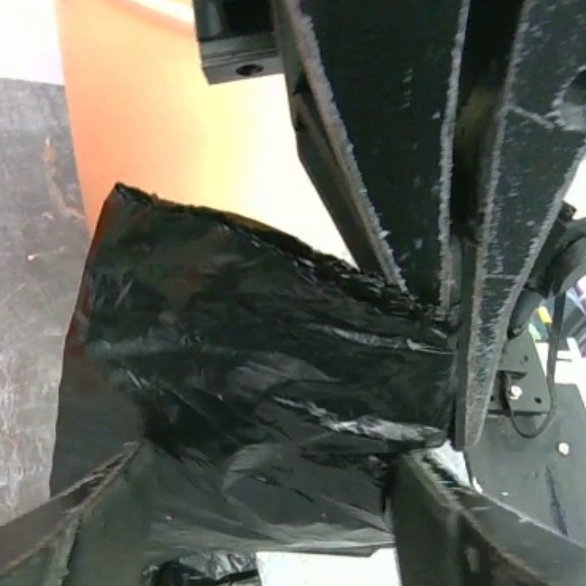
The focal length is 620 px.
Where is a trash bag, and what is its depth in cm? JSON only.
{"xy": [277, 372], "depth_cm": 11.9}
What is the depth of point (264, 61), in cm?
13.2
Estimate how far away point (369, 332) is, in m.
0.114
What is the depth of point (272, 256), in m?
0.114
